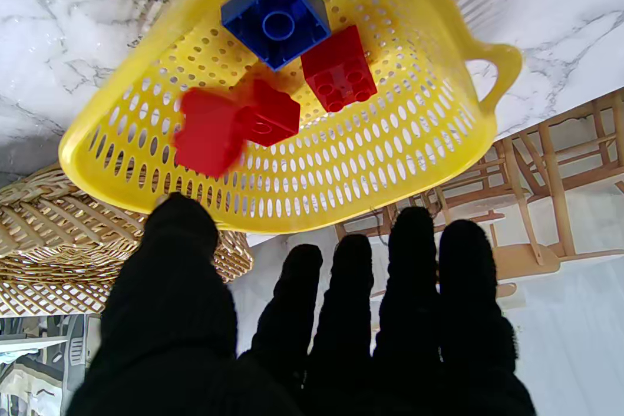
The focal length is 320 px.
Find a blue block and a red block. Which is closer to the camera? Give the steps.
Blue block: pixel (277, 20), depth ≈ 13.0 cm
Red block: pixel (334, 64), depth ≈ 15.6 cm
Depths: 13.0 < 15.6
Answer: blue block
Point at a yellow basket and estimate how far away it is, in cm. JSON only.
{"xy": [372, 152], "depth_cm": 21.3}
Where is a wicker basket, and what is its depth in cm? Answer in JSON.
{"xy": [49, 241], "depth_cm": 18.6}
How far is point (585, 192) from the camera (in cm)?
53.2
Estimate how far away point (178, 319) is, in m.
0.059
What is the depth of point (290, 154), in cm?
23.2
